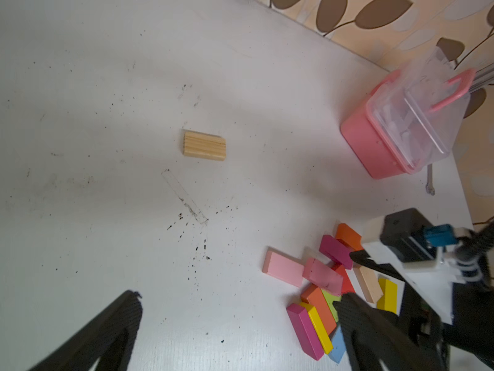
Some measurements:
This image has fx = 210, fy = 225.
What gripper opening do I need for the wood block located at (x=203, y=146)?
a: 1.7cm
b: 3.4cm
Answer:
b
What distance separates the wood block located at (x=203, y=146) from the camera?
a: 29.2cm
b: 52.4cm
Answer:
a
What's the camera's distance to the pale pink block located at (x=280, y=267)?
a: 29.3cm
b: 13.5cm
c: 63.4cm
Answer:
a
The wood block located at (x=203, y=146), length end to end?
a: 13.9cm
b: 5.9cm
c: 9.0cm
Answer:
b
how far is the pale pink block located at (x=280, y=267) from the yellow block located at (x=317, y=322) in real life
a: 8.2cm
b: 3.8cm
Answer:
a
